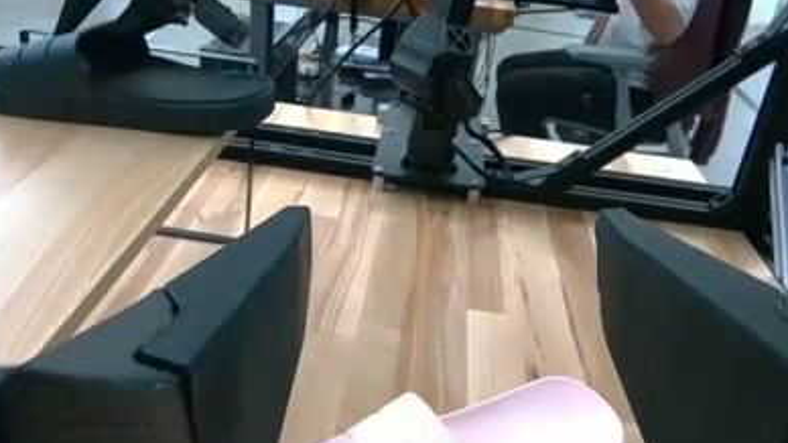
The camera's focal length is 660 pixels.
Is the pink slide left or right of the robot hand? Right.
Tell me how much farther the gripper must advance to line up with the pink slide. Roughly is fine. 224 mm.
